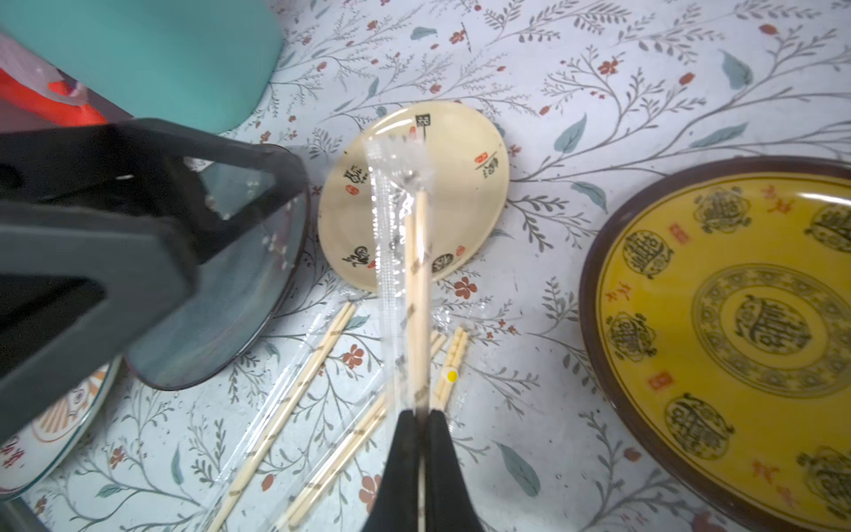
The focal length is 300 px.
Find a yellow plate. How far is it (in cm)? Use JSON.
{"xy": [716, 294], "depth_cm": 14.3}
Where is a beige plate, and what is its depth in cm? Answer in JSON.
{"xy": [468, 154], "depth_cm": 22.7}
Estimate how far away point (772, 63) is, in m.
0.177
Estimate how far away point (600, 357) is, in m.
0.142
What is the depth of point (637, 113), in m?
0.196
